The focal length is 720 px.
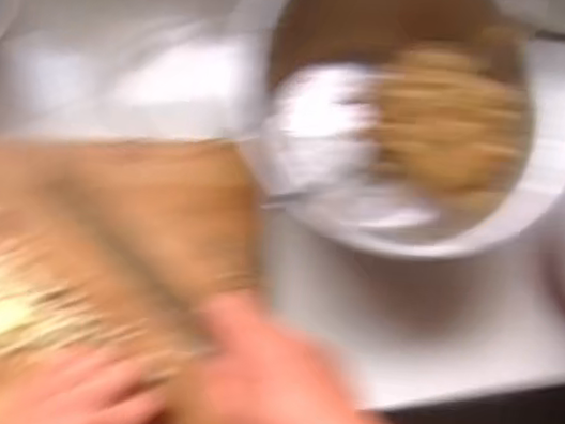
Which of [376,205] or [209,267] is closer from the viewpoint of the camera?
[209,267]

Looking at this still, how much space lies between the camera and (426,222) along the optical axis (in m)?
0.606

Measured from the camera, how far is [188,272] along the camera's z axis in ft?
1.750

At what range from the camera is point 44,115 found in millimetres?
637

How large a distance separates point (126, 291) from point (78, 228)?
0.196ft

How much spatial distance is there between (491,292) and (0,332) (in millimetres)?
393

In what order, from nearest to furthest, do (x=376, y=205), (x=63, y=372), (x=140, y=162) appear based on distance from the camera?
(x=63, y=372) → (x=140, y=162) → (x=376, y=205)

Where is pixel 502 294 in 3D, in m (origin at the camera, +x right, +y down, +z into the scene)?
(0.183, 0.071, 0.609)

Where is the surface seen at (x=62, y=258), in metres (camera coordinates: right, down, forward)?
(-0.163, 0.035, 0.521)

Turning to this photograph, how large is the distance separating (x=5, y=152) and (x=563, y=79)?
43.3 centimetres

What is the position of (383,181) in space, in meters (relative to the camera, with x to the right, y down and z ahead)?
(0.085, -0.024, 0.623)

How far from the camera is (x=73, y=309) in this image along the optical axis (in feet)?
1.686

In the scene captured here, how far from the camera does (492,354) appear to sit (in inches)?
23.83

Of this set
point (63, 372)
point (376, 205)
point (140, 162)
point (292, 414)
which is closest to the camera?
point (292, 414)

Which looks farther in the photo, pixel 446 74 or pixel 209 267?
pixel 446 74

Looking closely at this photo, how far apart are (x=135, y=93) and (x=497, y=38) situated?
0.992 ft

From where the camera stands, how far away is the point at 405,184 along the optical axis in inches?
24.32

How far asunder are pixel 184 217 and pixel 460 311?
0.243 m

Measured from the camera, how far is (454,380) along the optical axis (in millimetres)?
598

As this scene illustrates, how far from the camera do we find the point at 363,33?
0.623 meters

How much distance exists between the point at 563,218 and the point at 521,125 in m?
0.084

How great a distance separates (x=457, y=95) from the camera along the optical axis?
591 mm

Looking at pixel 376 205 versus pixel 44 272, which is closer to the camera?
pixel 44 272
